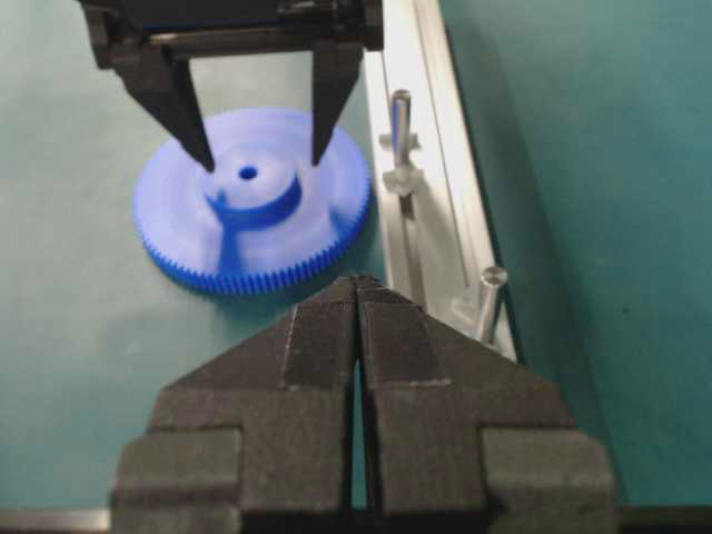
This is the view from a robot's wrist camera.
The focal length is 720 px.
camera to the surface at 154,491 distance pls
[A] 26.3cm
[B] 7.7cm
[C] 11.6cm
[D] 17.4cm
B
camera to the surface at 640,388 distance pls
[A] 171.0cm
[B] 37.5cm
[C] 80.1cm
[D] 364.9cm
B
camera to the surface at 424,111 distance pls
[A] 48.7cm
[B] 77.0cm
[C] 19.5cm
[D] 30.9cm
A
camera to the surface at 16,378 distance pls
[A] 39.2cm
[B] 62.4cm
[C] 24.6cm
A
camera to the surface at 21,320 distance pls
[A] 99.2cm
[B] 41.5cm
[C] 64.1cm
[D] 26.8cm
B
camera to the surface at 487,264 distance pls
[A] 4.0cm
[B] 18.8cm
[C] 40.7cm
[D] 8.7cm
C
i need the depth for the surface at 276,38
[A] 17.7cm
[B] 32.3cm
B
